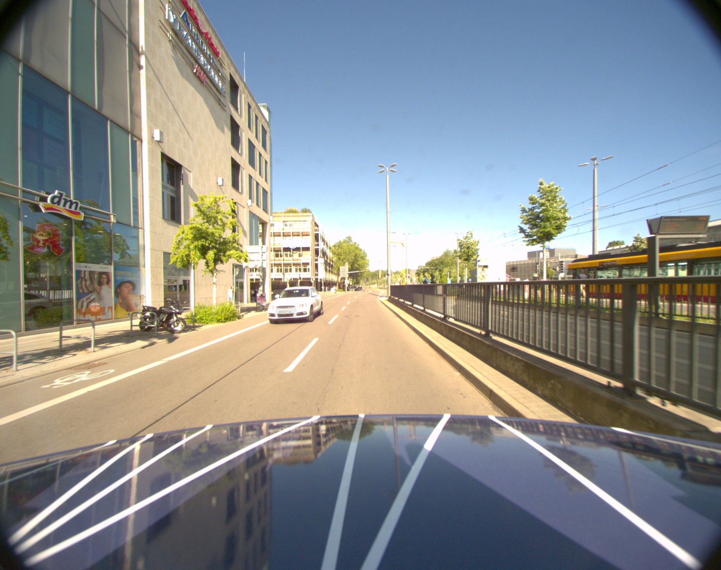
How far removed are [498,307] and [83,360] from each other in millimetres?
9769

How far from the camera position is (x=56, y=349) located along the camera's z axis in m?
6.59

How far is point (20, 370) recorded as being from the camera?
5701 millimetres

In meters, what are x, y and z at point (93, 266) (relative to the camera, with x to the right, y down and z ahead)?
(-13.56, -1.06, 12.76)

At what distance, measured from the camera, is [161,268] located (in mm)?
13782

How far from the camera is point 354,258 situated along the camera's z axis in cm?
7287

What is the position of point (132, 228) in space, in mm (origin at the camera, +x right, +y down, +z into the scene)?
(-11186, -2891, 12337)

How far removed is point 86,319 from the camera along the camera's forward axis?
403 inches

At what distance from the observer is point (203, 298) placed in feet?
56.9

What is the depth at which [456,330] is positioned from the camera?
20.6ft

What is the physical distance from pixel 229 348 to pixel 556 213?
50.5 ft

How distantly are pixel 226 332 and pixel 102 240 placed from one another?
966cm

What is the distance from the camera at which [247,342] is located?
8.22 meters

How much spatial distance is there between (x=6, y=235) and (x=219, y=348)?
4538 millimetres

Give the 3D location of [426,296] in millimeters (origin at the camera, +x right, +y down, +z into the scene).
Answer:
(2334, 305, 9169)

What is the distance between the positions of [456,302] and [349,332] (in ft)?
13.9

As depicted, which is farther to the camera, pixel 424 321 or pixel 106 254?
pixel 106 254

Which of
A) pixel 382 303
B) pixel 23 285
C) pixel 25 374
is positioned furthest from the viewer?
pixel 382 303

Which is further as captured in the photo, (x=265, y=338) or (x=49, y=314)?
(x=49, y=314)

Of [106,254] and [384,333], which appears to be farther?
[106,254]

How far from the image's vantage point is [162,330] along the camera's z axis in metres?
9.43

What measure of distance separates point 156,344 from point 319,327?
5373mm

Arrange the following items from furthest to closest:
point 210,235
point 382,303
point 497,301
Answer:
point 382,303
point 210,235
point 497,301
